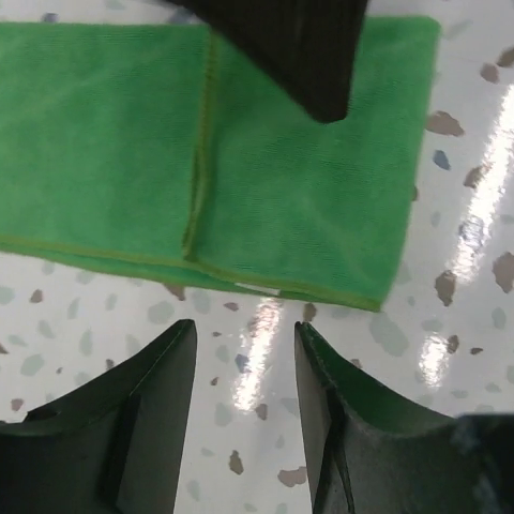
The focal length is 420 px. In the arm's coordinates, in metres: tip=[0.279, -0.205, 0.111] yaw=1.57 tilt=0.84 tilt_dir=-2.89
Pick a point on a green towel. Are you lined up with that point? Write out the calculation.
Green towel: at (121, 150)
Where the gripper would land, going straight down: (293, 297)
Error right in the picture: about -0.108 m
Error up in the picture: about 0.088 m
Picture right, in the arm's axes = (cos(yaw), sin(yaw)) = (cos(1.57), sin(1.57)) = (0.001, 1.000)
Picture up, in the arm's axes = (-sin(yaw), cos(yaw)) = (-1.000, 0.001)
Move = error right * picture right + error up * picture up = -0.108 * (0.001, 1.000) + 0.088 * (-1.000, 0.001) = (-0.088, -0.108) m
Target = tip + move = (0.279, -0.205) + (-0.088, -0.108) = (0.191, -0.313) m
Length of the move = sqrt((-0.088)^2 + (-0.108)^2) = 0.139 m
Lined up (within 0.02 m)? 0.139 >= 0.02, so no
